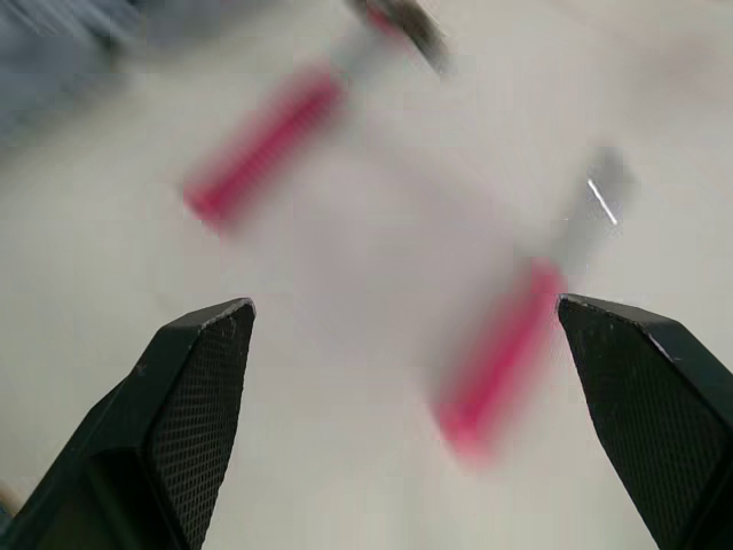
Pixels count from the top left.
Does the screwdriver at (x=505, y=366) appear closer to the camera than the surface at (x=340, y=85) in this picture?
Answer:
Yes.
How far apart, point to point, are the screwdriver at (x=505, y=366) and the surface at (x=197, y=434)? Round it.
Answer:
About 14 cm.
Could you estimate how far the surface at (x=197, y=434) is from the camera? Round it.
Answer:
About 7 cm.
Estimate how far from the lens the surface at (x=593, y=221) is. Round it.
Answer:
About 22 cm.
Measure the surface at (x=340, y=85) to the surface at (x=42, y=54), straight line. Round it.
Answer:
About 14 cm.
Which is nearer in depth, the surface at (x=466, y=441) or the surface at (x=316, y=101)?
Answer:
The surface at (x=466, y=441).
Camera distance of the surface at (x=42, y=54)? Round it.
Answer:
About 21 cm.
